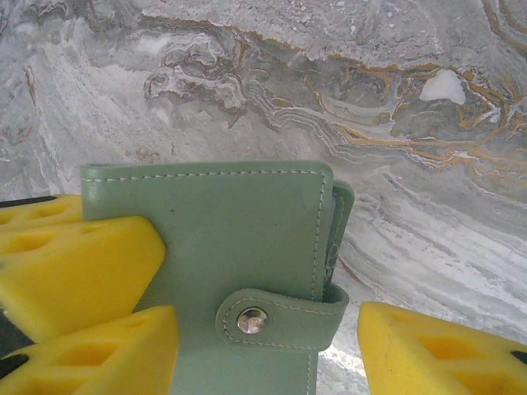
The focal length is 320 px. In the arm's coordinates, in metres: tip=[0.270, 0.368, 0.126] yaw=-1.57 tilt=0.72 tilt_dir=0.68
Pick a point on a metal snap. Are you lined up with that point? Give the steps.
Metal snap: pixel (253, 319)
Where the gripper would land if lowered straight down: (283, 311)
Error right in the image ≈ -0.009 m
Error up in the image ≈ -0.002 m
Image right, in the arm's axes = (cos(yaw), sin(yaw)) = (cos(-1.57), sin(-1.57)) = (0.001, -1.000)
Image up, in the arm's axes = (-sin(yaw), cos(yaw)) = (1.000, 0.001)
Move = error right · image right + error up · image up = -0.009 · (0.001, -1.000) + (-0.002) · (1.000, 0.001) = (-0.002, 0.009) m
Goal = tip + move = (0.270, 0.368) + (-0.002, 0.009) = (0.268, 0.377) m
Distance to move = √((-0.002)² + 0.009²) = 0.009 m
Lined up (within 0.02 m)? 0.009 < 0.02, so yes
